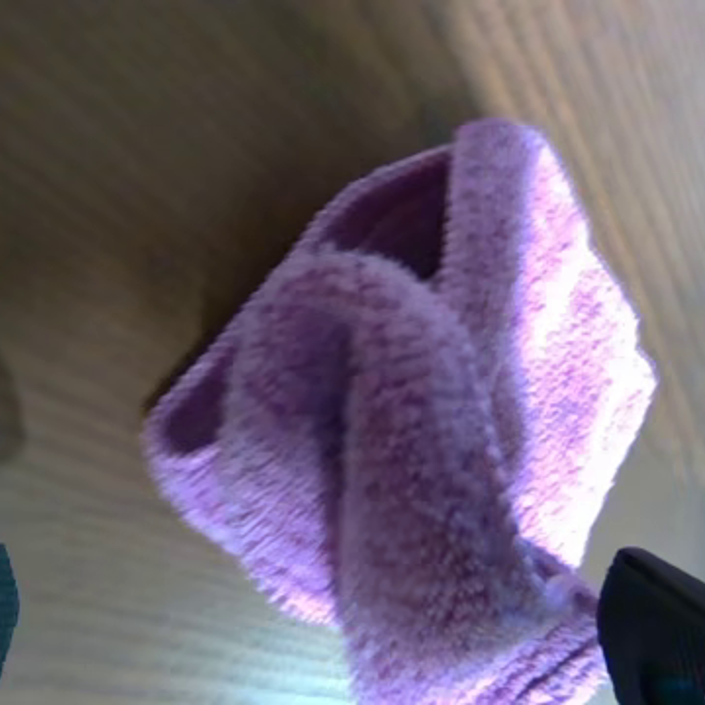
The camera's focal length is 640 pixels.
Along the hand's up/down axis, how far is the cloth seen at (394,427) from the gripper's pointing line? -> About 2.0cm up.
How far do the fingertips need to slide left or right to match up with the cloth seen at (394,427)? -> Something like 1.5cm right.
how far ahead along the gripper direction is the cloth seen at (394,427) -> About 1.1cm along the axis.
